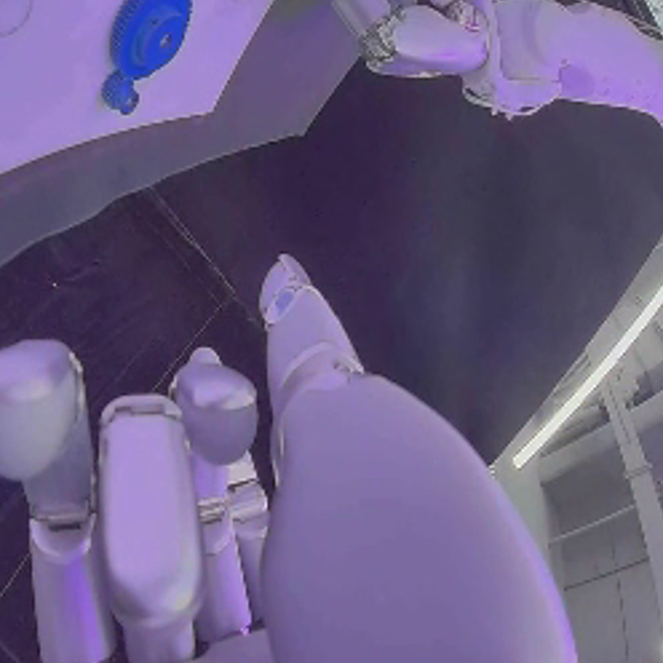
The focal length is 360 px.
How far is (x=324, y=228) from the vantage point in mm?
1086

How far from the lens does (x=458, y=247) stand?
3.572 ft

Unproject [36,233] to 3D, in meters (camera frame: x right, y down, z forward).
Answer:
(-0.233, -0.073, 0.229)

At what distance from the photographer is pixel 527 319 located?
3.766ft

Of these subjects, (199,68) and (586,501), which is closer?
(199,68)

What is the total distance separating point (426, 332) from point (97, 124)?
1.09 meters

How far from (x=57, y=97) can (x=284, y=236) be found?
928mm

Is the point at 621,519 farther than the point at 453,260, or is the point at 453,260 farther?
the point at 621,519

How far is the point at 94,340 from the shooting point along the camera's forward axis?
694 millimetres

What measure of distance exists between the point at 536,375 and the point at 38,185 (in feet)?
4.65

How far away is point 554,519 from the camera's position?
2.46 meters

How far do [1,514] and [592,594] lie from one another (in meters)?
3.31

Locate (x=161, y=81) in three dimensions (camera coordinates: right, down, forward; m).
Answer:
(-0.135, -0.171, 0.257)

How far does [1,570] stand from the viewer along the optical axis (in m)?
0.40

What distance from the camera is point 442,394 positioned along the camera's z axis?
49.87 inches

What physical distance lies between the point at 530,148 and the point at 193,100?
39.88 inches

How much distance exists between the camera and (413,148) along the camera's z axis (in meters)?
1.00

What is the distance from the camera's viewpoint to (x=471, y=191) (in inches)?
40.52

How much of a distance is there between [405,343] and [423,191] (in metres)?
0.41

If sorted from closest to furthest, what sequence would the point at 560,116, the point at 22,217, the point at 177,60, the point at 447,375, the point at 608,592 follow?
1. the point at 22,217
2. the point at 177,60
3. the point at 560,116
4. the point at 447,375
5. the point at 608,592

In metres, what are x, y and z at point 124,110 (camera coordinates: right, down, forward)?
(-0.138, -0.127, 0.211)

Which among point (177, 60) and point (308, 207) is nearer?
point (177, 60)

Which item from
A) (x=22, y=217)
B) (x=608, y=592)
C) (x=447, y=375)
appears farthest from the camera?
(x=608, y=592)
